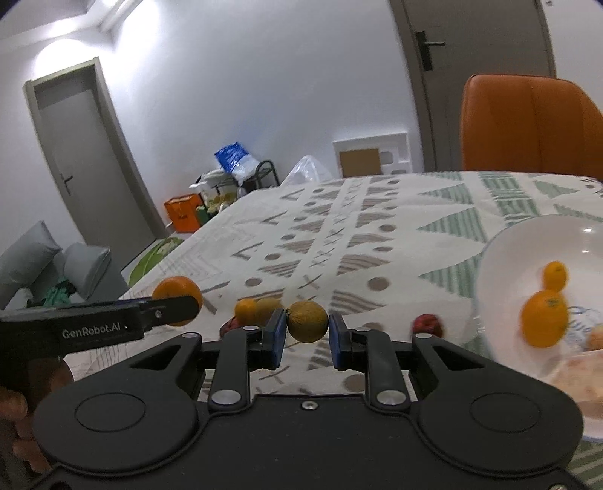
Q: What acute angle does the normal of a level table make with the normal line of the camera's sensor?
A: About 59°.
